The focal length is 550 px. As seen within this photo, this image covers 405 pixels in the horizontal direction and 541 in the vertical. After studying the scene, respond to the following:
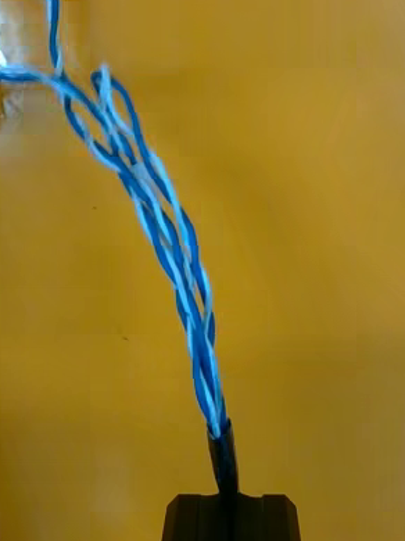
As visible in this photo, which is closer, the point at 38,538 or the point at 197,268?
the point at 197,268

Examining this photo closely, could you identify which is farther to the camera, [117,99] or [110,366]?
[110,366]

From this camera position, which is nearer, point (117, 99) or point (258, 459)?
point (117, 99)

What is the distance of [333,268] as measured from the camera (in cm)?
13.0

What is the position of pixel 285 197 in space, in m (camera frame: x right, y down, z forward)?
(0.019, -0.017, 0.125)

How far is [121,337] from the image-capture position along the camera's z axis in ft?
0.446

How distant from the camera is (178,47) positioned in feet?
0.377

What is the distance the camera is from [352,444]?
0.144 meters

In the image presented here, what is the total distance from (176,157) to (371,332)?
64mm

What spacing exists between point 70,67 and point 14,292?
0.054m

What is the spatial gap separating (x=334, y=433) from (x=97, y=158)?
9.1 cm

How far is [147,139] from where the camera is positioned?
121 mm

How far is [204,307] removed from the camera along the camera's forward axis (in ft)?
0.429

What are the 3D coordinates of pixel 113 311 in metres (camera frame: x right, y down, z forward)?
(-0.021, 0.010, 0.134)

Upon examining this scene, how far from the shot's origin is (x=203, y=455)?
146 mm

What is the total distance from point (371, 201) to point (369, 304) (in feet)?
0.084

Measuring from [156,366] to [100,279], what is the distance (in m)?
0.026

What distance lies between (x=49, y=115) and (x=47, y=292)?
4.1 cm

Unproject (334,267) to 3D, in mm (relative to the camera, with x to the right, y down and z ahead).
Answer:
(32, -1, 129)

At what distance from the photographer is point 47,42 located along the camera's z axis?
0.115 m

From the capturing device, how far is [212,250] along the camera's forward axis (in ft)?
0.422
